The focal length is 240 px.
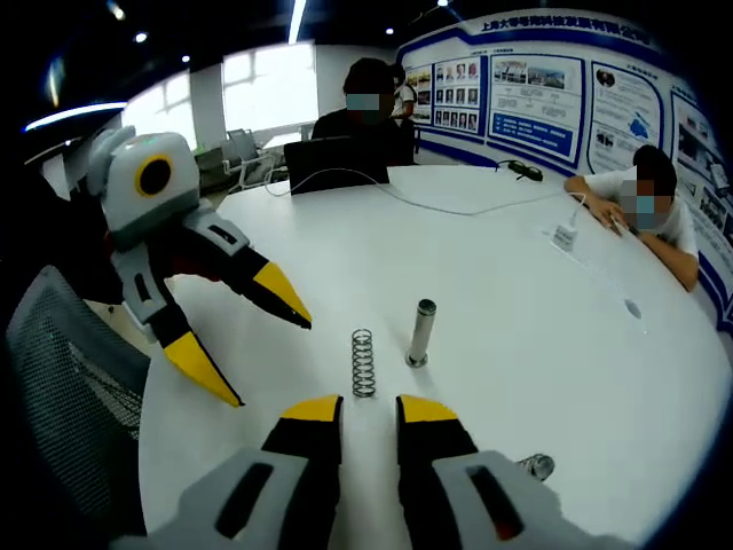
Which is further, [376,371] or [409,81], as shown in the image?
[409,81]

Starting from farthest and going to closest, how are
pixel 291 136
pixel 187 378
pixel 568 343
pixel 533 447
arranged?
pixel 291 136 → pixel 568 343 → pixel 187 378 → pixel 533 447

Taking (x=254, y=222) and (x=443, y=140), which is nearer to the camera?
(x=254, y=222)

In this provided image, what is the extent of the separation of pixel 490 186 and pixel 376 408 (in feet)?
2.032

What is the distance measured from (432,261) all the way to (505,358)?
0.468 ft

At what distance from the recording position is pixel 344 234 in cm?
33.2

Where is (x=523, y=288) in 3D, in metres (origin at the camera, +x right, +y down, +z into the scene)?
(0.175, 0.006, 0.235)

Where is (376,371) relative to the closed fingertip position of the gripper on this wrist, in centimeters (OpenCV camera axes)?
(0.0, 0.3, 4.2)

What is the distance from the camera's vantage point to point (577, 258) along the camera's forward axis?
28.6 centimetres

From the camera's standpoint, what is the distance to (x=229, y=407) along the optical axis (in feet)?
0.452

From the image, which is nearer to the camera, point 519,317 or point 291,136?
point 519,317

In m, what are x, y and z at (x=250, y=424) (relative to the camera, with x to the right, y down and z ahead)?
(-0.083, 0.097, 0.130)

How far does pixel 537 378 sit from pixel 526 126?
2525 mm

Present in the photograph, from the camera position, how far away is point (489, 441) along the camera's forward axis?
0.118 m

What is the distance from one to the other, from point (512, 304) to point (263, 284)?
0.740 ft

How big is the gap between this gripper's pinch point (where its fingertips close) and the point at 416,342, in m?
0.046

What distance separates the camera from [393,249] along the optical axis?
298 mm

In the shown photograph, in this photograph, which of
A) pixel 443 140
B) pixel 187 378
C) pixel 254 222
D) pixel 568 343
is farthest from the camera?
pixel 443 140

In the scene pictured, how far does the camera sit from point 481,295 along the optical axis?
0.229 m

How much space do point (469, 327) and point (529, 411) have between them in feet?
0.304

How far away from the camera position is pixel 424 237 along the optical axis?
320mm

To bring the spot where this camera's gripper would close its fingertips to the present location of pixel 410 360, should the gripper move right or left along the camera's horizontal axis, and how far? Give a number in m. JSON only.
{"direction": "right", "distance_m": 0.026}

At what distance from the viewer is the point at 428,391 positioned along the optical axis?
0.154 metres

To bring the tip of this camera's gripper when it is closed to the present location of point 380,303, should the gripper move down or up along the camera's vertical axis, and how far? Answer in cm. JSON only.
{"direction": "up", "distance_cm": 4.3}

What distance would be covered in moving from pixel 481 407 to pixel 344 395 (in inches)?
3.80

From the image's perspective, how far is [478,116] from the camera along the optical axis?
2108 millimetres

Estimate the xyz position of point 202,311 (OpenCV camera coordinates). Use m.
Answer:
(-0.182, 0.030, 0.214)
